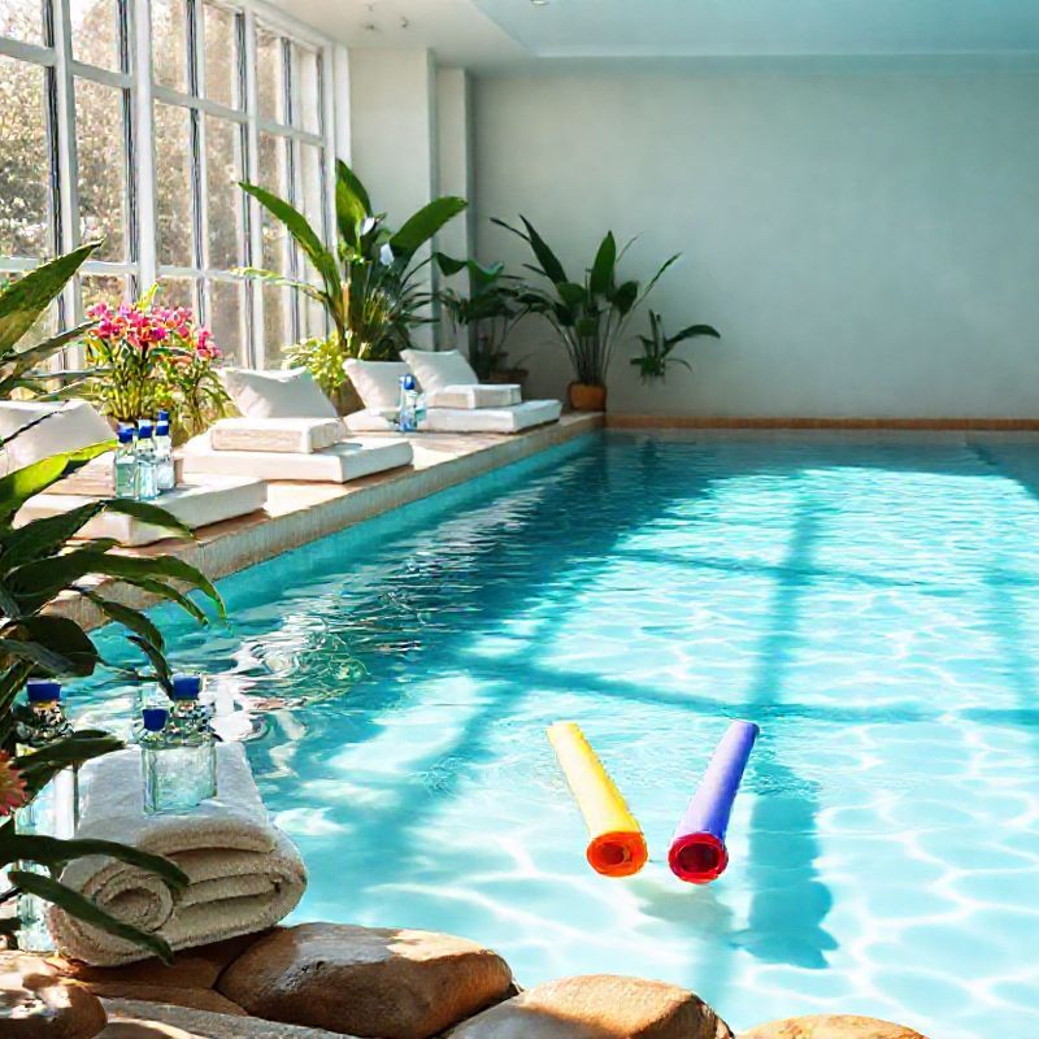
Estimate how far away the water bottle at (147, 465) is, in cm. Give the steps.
Endpoints: (145, 419), (147, 501)
Physical span ≈ 35.8 cm
Span in the image = √((147 − 145)² + (501 − 419)²) = 82 px
Focal length ≈ 1590 px
Distance = focal length × physical span ÷ span in the image = 1590 × 35.8 ÷ 82 = 694.2 cm
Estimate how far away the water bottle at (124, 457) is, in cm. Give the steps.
Endpoints: (124, 423), (126, 498)
Physical span ≈ 32.5 cm
Span in the image = √((126 − 124)² + (498 − 423)²) = 75 px
Distance = focal length × physical span ÷ span in the image = 1590 × 32.5 ÷ 75 = 689.0 cm
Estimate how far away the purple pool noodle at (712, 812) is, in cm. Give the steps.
Endpoints: (735, 720), (695, 884)
Physical span ≈ 36.7 cm
Span in the image = √((735 − 695)² + (884 − 720)²) = 169 px
Distance = focal length × physical span ÷ span in the image = 1590 × 36.7 ÷ 169 = 345.3 cm
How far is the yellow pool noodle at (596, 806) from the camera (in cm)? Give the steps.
Endpoints: (571, 721), (622, 878)
Physical span ≈ 36.6 cm
Span in the image = √((622 − 571)² + (878 − 721)²) = 165 px
Distance = focal length × physical span ÷ span in the image = 1590 × 36.6 ÷ 165 = 352.7 cm
